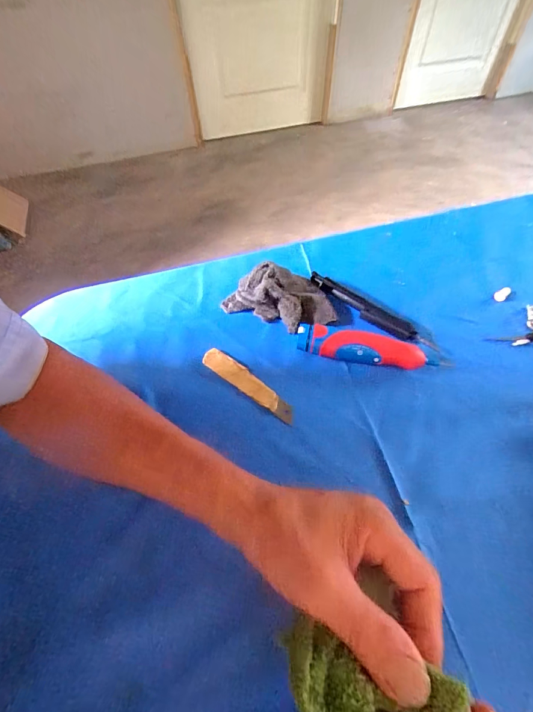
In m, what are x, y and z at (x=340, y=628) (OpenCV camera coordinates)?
(0.039, 0.142, 0.178)

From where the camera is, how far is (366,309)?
38.7cm

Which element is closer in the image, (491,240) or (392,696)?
(392,696)

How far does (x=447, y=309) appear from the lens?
0.401 m

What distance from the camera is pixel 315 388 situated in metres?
0.345

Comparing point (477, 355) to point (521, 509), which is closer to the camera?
point (521, 509)

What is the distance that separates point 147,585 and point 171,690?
0.066 m

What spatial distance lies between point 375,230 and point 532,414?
0.989 ft

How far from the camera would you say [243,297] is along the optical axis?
402 millimetres

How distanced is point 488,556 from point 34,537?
36.9 cm

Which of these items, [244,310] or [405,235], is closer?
[244,310]

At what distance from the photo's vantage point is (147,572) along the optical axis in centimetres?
27.3

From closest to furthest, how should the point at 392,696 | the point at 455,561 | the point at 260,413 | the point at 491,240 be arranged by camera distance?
the point at 392,696, the point at 455,561, the point at 260,413, the point at 491,240

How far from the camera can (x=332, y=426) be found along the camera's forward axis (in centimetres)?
32.3

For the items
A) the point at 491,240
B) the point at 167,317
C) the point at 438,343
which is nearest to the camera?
the point at 438,343

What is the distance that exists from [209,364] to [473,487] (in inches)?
10.60

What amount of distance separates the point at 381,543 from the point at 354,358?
0.188 m

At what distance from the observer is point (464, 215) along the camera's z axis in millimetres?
491

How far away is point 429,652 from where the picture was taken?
17.4 centimetres

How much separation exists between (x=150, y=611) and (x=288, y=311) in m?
0.297

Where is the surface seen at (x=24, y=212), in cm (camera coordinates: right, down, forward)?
(-112.6, -66.7, 159.3)

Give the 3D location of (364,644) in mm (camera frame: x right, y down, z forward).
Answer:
(49, 146, 173)

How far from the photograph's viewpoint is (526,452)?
0.308 meters
